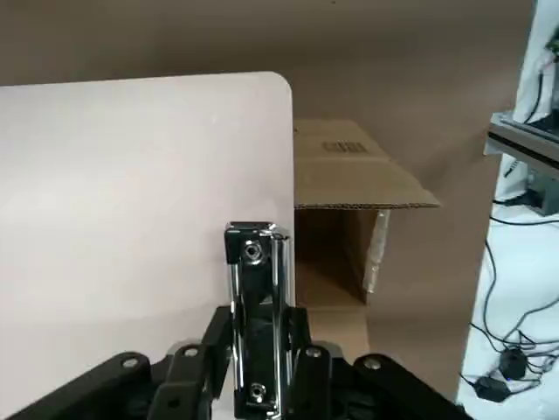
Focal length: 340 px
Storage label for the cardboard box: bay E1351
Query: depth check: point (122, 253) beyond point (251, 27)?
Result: no
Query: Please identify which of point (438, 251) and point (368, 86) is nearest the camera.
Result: point (368, 86)
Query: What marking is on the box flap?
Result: There is a small, dark printed block on the cardboard flap.
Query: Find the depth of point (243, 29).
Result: 49.4cm
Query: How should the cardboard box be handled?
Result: Support it from underneath, since its flap is open and things could fall out.
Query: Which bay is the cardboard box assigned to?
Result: Bay E1351
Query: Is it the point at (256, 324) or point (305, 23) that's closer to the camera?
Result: the point at (256, 324)
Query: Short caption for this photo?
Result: Robot gripper above a white tabletop and open cardboard box
